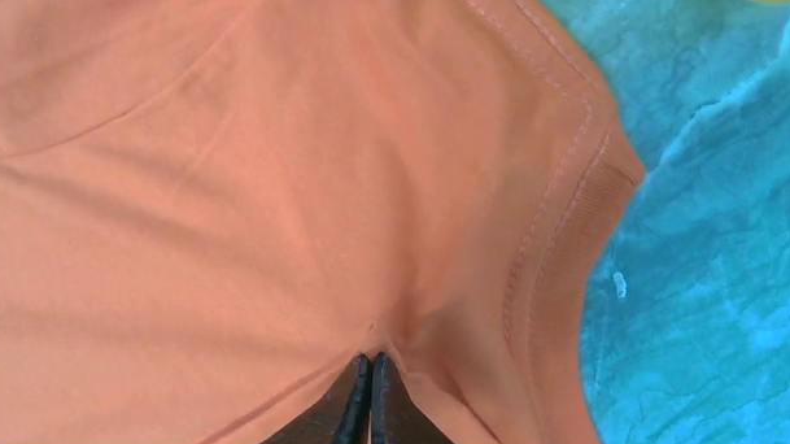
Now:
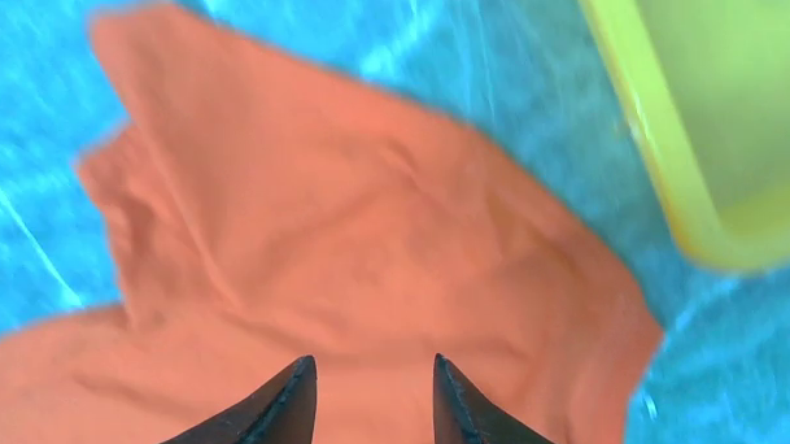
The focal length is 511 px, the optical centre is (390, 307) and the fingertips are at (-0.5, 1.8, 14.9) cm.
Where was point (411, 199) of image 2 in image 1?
out of view
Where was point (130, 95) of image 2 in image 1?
out of view
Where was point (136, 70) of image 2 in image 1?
out of view
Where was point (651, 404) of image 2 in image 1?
[620, 278]
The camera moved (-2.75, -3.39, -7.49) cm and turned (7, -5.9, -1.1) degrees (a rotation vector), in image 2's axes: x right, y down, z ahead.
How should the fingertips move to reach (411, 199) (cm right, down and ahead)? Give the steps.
Same point in image 1: out of view, so can't triangulate
Depth ≈ 24.2 cm
Right of the camera = (x − centre x) × depth ÷ focal length = (411 − 390) × 24.2 ÷ 511 = 1.0 cm
Down from the camera = (y − centre y) × depth ÷ focal length = (199 − 307) × 24.2 ÷ 511 = -5.1 cm
From the fingertips = (right, down, depth) − fingertips = (1.0, -5.1, 24.2) − (-0.5, 1.8, 14.9) = (1.5, -6.9, 9.3) cm
Would closing now pinch that exact spot? no
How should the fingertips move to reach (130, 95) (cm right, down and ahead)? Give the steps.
Same point in image 1: out of view, so can't triangulate
Depth ≈ 24.7 cm
Right of the camera ≈ -12.7 cm
Down from the camera ≈ -10.4 cm
From the fingertips = (right, down, depth) − fingertips = (-12.7, -10.4, 24.7) − (-0.5, 1.8, 14.9) = (-12.2, -12.2, 9.8) cm
Would closing now pinch that exact spot? no
